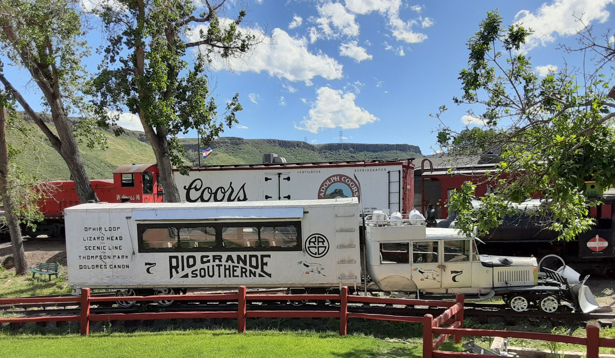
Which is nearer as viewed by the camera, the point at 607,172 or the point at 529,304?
the point at 607,172

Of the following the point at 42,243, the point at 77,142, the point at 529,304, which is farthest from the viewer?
the point at 42,243

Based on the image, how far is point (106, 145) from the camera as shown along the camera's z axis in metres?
16.0

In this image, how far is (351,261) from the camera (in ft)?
28.0

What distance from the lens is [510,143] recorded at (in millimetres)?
6312

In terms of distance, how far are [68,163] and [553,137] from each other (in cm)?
1509

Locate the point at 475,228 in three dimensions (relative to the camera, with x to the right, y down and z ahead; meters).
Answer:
(3.87, 1.14, 8.20)

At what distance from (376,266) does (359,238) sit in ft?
2.58

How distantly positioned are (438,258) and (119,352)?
6.84m

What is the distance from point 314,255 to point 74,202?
687 inches

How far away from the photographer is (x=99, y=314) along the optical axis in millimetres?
8844

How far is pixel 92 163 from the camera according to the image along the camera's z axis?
247 ft

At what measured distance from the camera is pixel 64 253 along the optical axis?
16.6m

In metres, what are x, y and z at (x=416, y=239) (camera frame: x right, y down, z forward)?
(2.55, 1.42, 8.34)

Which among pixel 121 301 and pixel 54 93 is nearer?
pixel 121 301

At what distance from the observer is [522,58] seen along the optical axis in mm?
6258

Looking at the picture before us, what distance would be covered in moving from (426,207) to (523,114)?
1196 centimetres

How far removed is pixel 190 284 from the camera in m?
8.91

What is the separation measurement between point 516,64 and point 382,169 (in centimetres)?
962

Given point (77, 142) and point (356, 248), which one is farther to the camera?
point (77, 142)

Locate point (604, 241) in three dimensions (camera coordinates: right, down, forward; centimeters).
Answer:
(905, 190, 1080)

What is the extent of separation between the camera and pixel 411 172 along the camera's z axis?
1694 centimetres

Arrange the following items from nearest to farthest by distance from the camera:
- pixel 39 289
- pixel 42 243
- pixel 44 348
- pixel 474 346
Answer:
1. pixel 474 346
2. pixel 44 348
3. pixel 39 289
4. pixel 42 243
